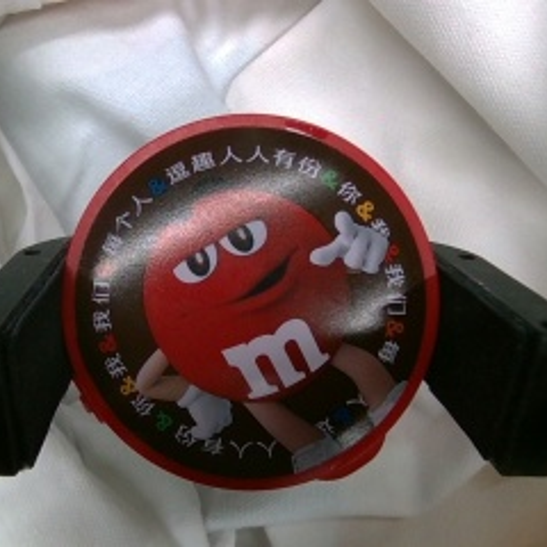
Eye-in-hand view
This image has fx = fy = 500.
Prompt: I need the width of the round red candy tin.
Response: 6.5 centimeters.

